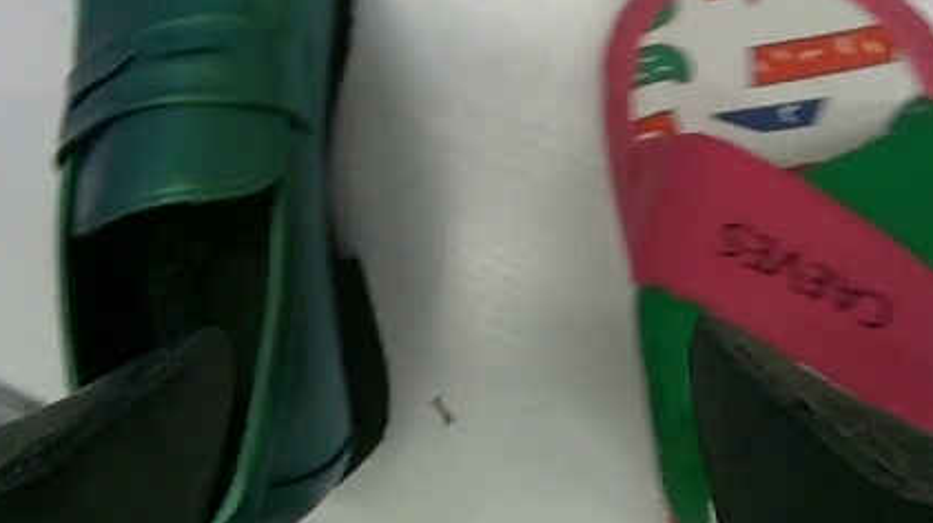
Prompt: If a printed copy of the photo were rotated by 180 degrees once, where would the flip-flop at (803, 213) be, left or right?
Response: Left

Prompt: For the flip-flop at (803, 213) to come early in a sideways sweep across the picture, which side should the sweep start on, left or right?
Response: Right

